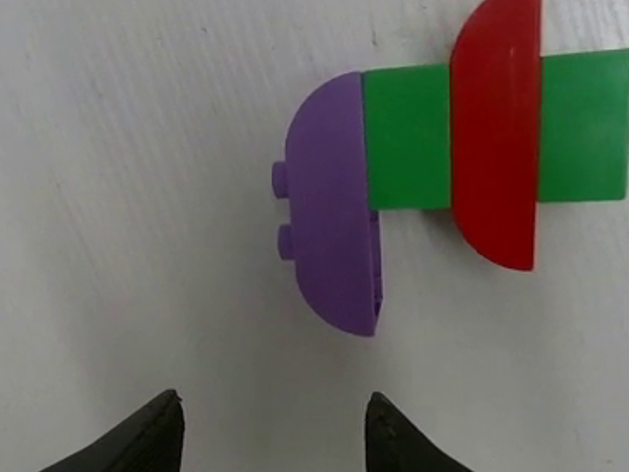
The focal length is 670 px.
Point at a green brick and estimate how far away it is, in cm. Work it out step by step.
Position in the image: (407, 101)
Edges: (405, 68), (409, 207)
Size in the image = √((409 − 405)² + (207 − 68)²) = 139 px
Physical size ≈ 3.1 cm
Distance from the camera = focal length × physical size / size in the image = 670 × 3.1 / 139 = 14.9 cm
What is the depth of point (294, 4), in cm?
17.5
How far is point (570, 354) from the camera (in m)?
0.194
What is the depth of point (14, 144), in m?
0.203
